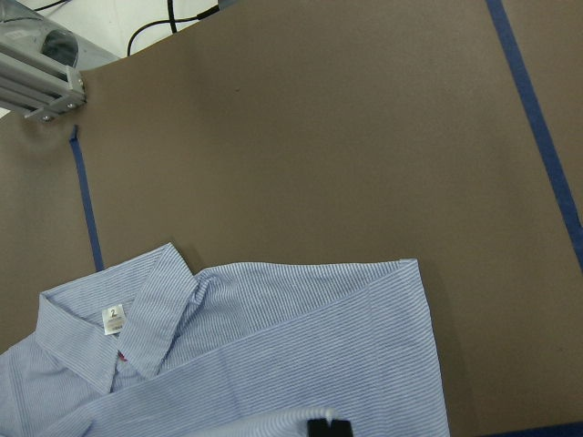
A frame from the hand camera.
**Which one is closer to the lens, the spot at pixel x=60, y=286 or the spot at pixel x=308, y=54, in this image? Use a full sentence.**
Looking at the spot at pixel x=60, y=286 and the spot at pixel x=308, y=54, what sits nearer the lens is the spot at pixel x=308, y=54.

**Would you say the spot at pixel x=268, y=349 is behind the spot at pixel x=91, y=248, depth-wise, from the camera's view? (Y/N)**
N

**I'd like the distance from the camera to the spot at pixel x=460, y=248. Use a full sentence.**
The depth at the spot at pixel x=460, y=248 is 31.0 centimetres.

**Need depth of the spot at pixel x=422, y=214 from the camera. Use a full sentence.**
The spot at pixel x=422, y=214 appears at a camera distance of 32.1 centimetres.

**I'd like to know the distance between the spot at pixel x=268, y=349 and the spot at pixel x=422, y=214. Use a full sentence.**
Measured point to point, the spot at pixel x=268, y=349 and the spot at pixel x=422, y=214 are 16.5 centimetres apart.

